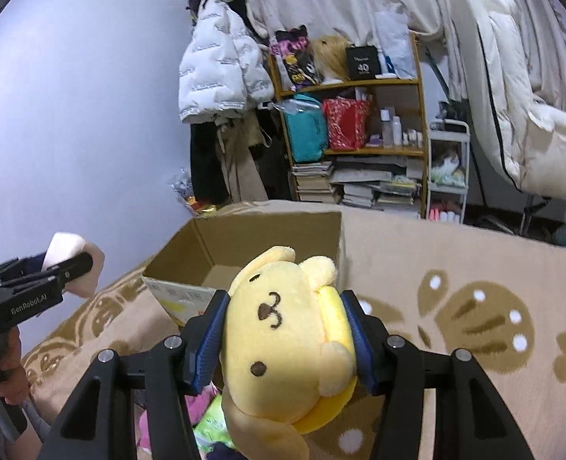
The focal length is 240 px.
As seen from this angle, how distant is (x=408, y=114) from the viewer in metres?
1.00

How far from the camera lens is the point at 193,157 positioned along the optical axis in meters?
1.16

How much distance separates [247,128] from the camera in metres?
1.18

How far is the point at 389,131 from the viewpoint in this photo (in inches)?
39.15

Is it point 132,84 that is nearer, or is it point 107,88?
point 107,88

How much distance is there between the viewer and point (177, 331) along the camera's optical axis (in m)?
0.32

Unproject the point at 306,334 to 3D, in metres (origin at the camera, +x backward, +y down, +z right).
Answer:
(-0.082, 0.038, 0.009)

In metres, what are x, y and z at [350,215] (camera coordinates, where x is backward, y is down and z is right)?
(-0.536, -0.032, 0.155)

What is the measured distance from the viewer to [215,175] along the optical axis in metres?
1.21

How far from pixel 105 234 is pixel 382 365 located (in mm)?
1349

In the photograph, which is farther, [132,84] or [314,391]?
[132,84]

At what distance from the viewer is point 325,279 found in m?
0.11

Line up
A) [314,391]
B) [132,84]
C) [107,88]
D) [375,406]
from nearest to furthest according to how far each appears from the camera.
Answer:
[314,391]
[375,406]
[107,88]
[132,84]

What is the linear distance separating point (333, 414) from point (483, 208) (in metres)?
1.46

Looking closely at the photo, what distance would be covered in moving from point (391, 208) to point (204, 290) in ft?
3.59

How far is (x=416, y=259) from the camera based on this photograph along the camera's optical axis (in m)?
0.36

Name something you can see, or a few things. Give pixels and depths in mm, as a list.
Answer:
- yellow plush dog [281,341]: 81 mm
- box [176,248]: 344 mm

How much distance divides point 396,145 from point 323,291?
3.739 feet
